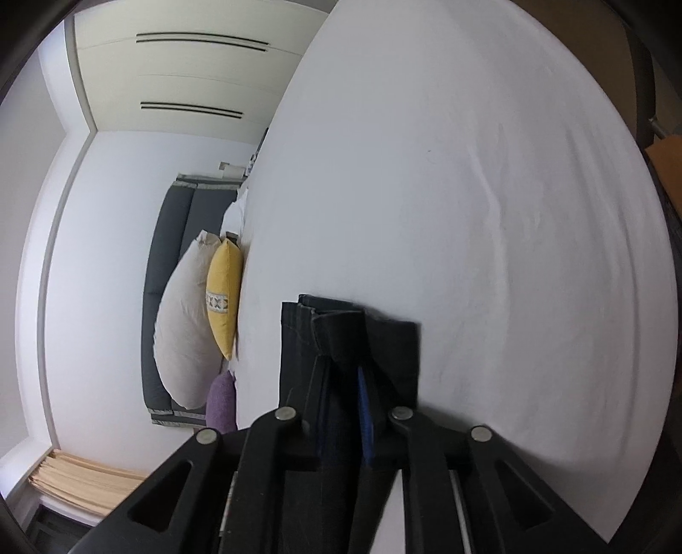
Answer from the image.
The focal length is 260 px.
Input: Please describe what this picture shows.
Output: A gripper is positioned over dark fabric on a bed with a white sheet, with cushions and a headboard in the background.
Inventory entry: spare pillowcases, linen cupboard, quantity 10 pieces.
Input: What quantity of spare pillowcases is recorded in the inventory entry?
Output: The recorded quantity is 10 pieces.
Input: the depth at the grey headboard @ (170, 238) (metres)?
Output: 1.75 metres
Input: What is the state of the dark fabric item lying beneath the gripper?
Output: Folded
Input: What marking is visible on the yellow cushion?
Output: A pale patterned band
